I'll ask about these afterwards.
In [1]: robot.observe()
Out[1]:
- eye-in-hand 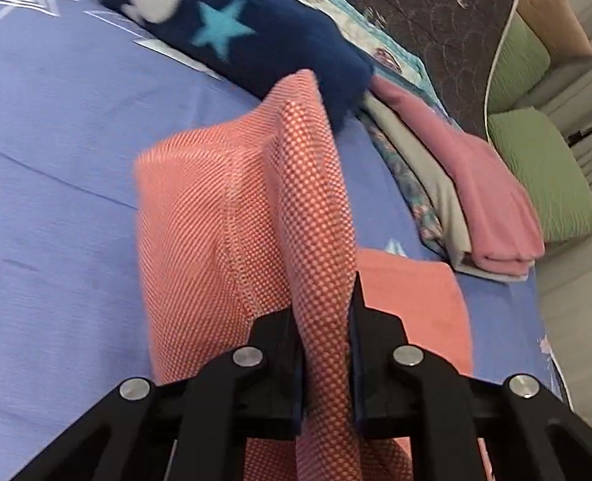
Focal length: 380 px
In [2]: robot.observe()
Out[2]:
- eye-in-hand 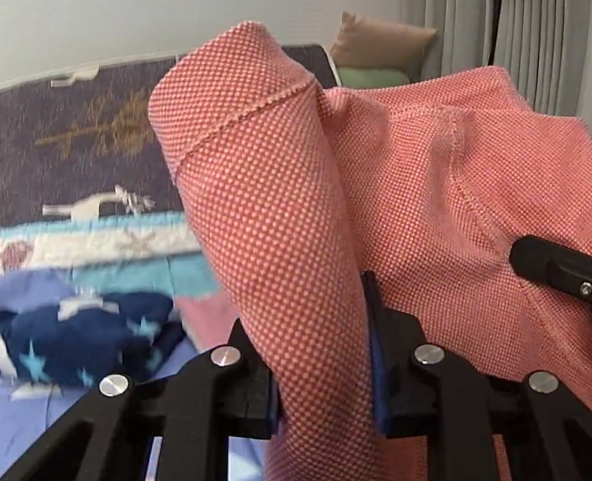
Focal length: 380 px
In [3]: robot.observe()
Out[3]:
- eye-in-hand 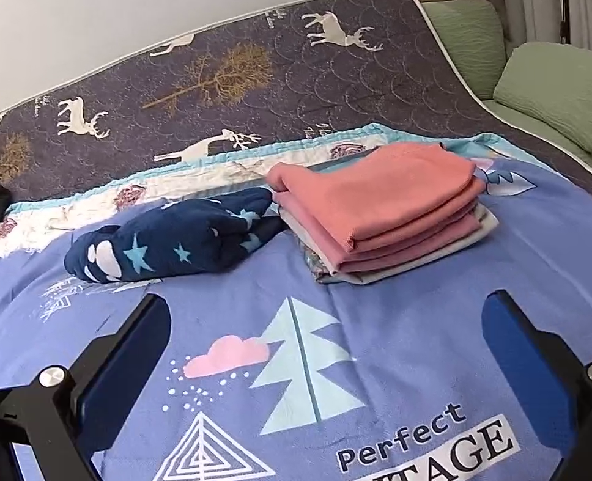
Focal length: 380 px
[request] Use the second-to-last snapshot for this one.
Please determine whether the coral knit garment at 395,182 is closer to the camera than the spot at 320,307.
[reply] Nope
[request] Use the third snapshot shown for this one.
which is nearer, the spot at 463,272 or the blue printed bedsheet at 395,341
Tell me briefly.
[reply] Looks like the blue printed bedsheet at 395,341.
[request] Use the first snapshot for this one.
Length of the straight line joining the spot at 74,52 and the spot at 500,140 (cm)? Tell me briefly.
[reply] 129.6 cm or so.
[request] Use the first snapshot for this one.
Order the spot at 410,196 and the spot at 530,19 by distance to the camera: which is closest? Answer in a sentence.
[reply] The spot at 410,196 sits closer.
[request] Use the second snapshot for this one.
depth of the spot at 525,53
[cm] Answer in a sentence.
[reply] It's roughly 91.1 cm from the lens.
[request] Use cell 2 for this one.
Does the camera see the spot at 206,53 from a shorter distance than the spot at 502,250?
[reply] Yep
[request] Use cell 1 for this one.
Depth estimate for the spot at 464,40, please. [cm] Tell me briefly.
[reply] 95.0 cm or so.
